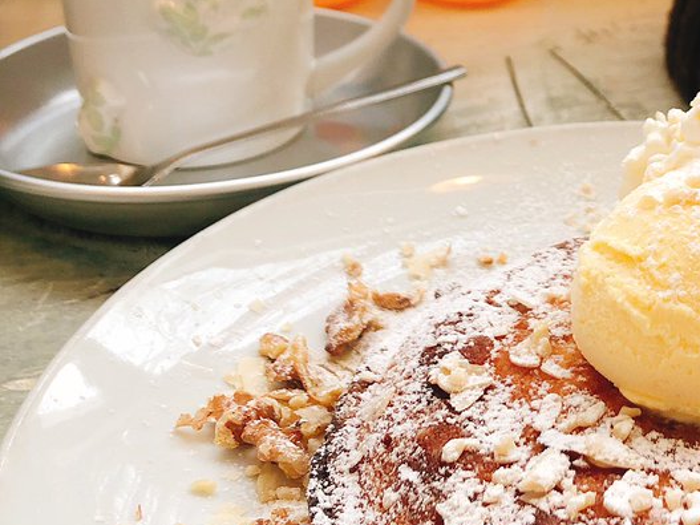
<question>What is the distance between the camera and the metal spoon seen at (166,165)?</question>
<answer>Roughly 653 millimeters from the viewpoint.</answer>
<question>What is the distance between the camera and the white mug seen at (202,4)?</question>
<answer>Roughly 655 millimeters from the viewpoint.</answer>
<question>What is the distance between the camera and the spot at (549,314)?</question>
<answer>Roughly 554 millimeters from the viewpoint.</answer>
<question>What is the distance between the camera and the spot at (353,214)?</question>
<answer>Roughly 634 millimeters from the viewpoint.</answer>
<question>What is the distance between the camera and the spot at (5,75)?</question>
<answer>Roughly 725 millimeters from the viewpoint.</answer>
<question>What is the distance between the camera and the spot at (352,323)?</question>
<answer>Roughly 581 millimeters from the viewpoint.</answer>
